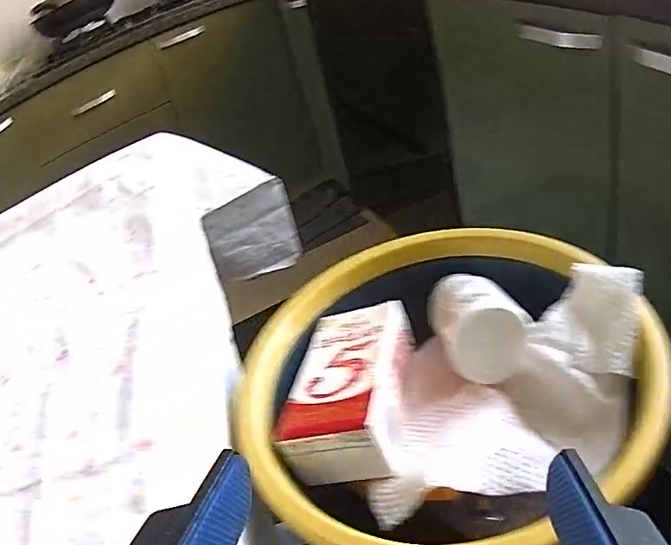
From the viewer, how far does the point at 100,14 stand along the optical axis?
1509 millimetres

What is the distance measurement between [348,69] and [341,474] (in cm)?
115.0

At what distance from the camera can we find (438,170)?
3.463 feet

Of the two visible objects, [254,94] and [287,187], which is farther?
[287,187]

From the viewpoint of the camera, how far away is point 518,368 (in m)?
0.267

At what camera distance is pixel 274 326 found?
323 mm

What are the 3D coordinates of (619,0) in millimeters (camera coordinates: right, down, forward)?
(285, -297, 450)

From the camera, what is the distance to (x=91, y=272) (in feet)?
1.166

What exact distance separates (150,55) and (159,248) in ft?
4.429

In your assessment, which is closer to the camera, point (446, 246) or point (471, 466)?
point (471, 466)

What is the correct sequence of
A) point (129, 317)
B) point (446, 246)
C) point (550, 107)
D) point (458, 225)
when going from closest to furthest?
point (129, 317) < point (446, 246) < point (550, 107) < point (458, 225)

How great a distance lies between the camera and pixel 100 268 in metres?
0.356

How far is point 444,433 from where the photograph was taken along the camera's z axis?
254mm

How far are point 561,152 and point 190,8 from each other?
1.240m

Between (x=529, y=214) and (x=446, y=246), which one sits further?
(x=529, y=214)

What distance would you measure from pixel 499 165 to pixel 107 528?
792mm

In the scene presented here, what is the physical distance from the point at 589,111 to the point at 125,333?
569mm

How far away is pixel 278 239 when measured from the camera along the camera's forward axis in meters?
0.639

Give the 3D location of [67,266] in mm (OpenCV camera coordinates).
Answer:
(-209, -9, 378)

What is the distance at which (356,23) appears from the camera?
3.534 feet

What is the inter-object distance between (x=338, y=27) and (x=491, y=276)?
3.325ft

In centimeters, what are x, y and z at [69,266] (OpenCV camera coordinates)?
(-20.6, -0.9, 37.7)

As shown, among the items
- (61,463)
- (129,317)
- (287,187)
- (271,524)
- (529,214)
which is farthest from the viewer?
(287,187)
